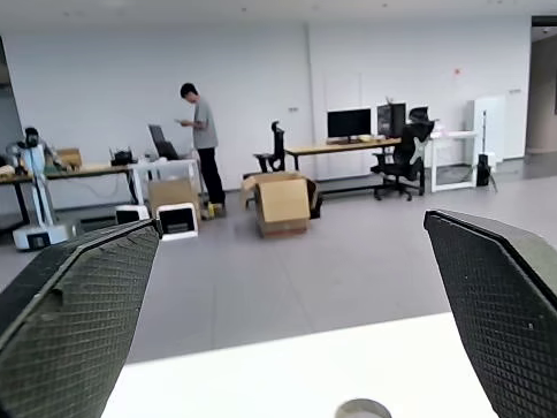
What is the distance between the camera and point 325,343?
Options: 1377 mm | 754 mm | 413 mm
413 mm

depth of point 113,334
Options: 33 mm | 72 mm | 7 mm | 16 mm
72 mm

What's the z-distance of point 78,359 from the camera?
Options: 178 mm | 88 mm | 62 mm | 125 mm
62 mm

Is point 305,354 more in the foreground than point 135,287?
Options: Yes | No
No

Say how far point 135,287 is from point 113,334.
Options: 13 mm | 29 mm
13 mm

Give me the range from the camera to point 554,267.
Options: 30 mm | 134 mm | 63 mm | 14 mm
63 mm

